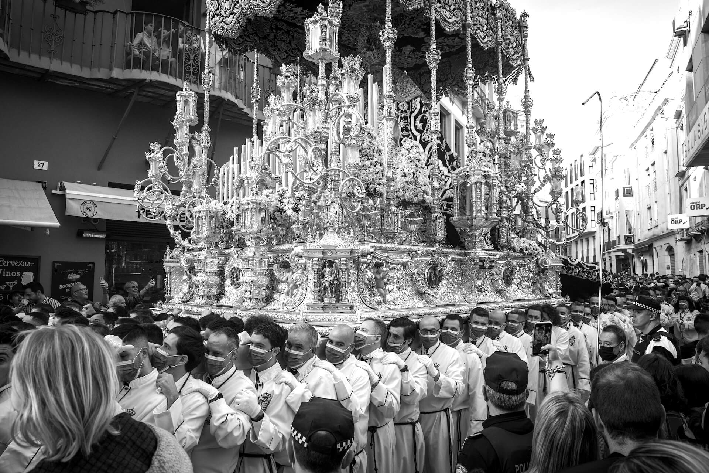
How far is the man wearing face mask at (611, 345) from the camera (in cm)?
446.1
